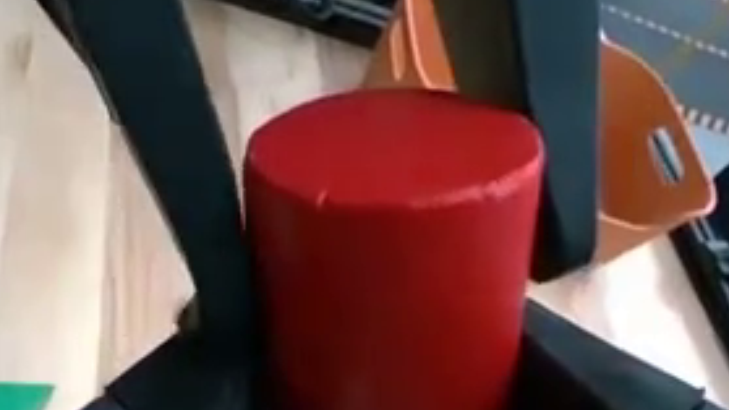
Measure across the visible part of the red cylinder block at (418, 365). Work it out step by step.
Real span: about 2.4 cm
Edge pixels: (268, 345), (509, 377)
Span in pixels = sqrt((509 - 268)^2 + (377 - 345)^2) = 243 px
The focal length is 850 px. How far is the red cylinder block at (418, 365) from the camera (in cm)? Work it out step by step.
Depth = focal length * real span / span in pixels = 850 * 2.4 / 243 = 8.4 cm
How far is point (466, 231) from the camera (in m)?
0.074
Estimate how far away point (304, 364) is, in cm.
8.2
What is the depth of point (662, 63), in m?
2.912
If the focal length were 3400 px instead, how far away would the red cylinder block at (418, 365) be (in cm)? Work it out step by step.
Depth = focal length * real span / span in pixels = 3400 * 2.4 / 243 = 33.6 cm
